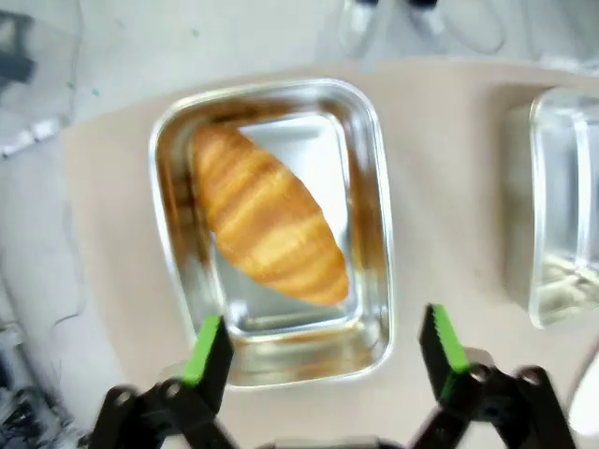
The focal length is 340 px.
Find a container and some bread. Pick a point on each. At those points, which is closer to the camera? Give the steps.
Container: pixel (319, 126), depth: about 22.2 cm
Bread: pixel (265, 219), depth: about 19.6 cm
Comparison: 19.6 < 22.2
Answer: bread
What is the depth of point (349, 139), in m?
0.218
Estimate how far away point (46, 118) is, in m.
1.056
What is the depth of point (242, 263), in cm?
20.6
